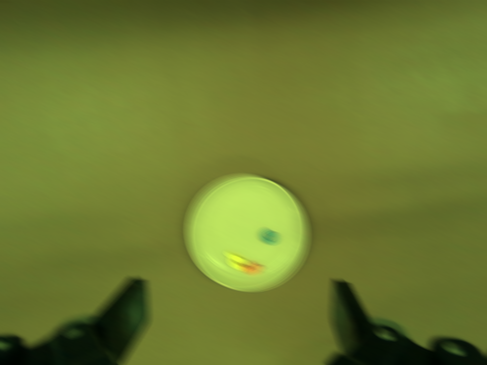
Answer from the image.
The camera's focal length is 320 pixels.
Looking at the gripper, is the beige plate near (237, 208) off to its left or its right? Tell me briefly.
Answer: To center on the beige plate near (237, 208), the arm must translate left.
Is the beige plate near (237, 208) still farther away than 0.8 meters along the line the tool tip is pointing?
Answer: No.
